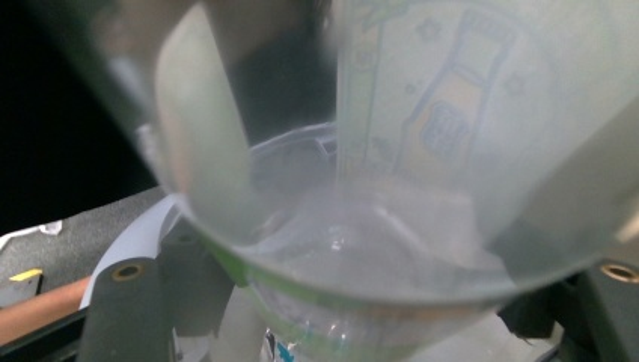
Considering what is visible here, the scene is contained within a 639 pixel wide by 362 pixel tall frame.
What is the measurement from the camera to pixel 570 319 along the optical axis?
0.068 m

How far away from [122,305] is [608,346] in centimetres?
8.2

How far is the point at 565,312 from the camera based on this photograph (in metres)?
0.069

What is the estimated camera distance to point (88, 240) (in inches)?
55.38

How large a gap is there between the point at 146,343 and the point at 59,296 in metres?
0.402

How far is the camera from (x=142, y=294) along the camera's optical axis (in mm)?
58

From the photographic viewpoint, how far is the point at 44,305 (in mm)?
341

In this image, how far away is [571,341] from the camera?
0.217 feet

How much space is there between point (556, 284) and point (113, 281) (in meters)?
0.092

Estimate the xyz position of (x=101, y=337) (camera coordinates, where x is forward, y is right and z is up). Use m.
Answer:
(0.050, -0.034, -0.024)

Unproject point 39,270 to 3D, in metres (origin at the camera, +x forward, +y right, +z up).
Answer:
(1.301, -1.116, -0.361)

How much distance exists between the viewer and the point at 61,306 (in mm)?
342

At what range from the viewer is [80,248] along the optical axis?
137.7cm

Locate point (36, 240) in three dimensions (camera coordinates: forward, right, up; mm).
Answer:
(1427, -1238, -264)

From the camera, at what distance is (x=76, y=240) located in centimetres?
141.2
